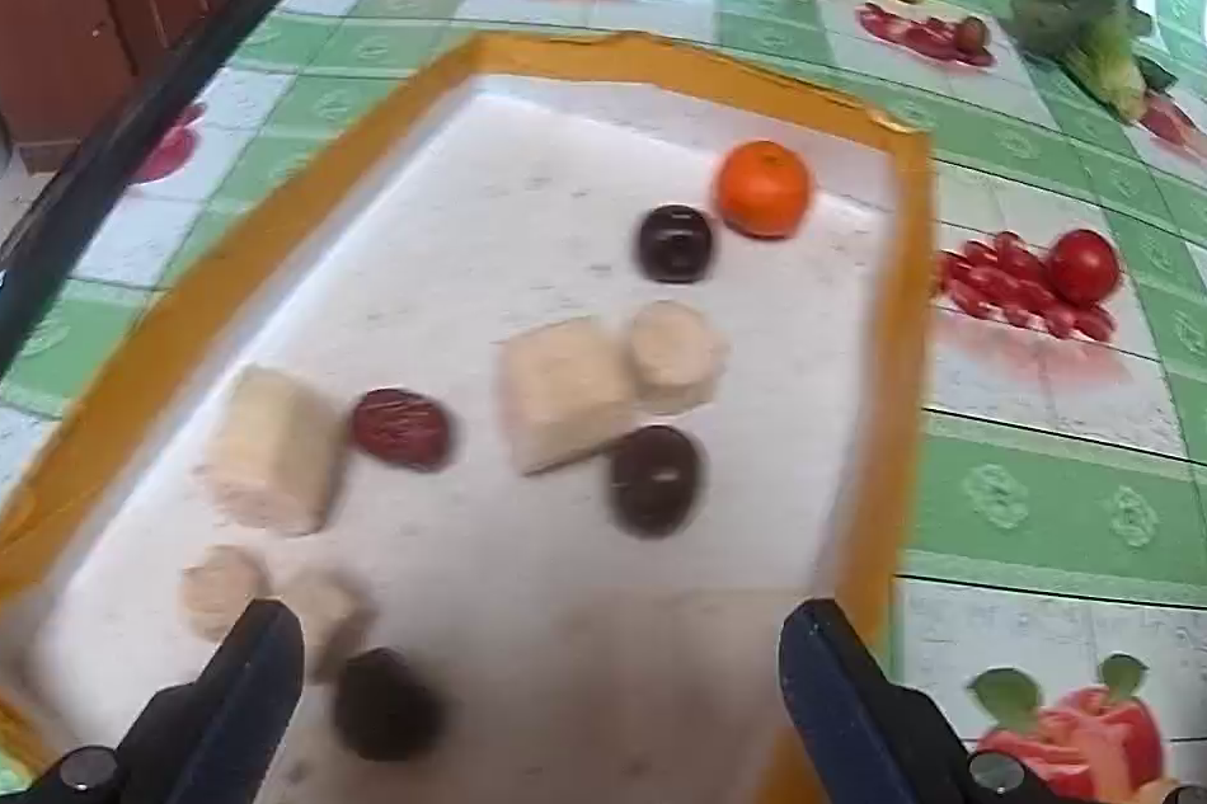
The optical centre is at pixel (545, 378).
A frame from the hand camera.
<question>Determine the 3D coordinates of the pale cylinder in the camera frame, defined as x forward, y left, z up, and express them in cm.</question>
<answer>(18.2, 6.4, -1.1)</answer>
<question>Give the position of the red date in the camera frame (x forward, y left, z up), in cm.</question>
<answer>(20.2, 3.5, -0.7)</answer>
